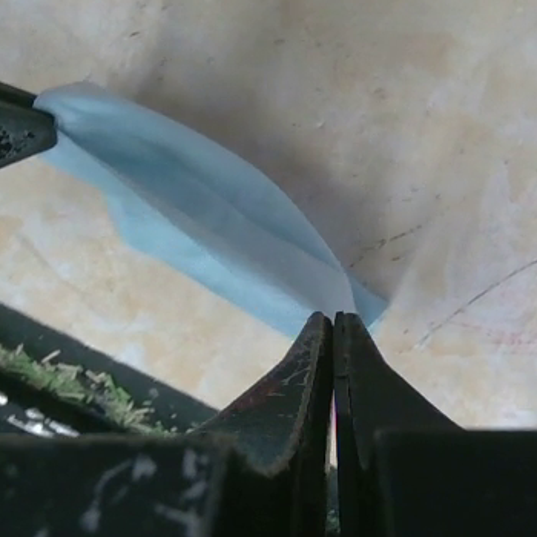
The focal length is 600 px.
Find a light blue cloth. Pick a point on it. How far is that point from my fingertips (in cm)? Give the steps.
Where the fingertips would meet: pixel (337, 323), depth ≈ 14.9 cm
Light blue cloth: pixel (187, 201), depth ≈ 17.6 cm
Forward = object depth - fingertip depth = 17.6 - 14.9 = 2.7 cm
Right of the fingertips ≈ -4.4 cm
Down from the fingertips ≈ -3.2 cm
Straight-line distance = √(forward² + right² + down²) = √(2.7² + (-4.4)² + (-3.2)²) = 6.1 cm
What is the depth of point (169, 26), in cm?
22.9
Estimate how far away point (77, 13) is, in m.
0.23
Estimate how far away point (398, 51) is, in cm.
21.7
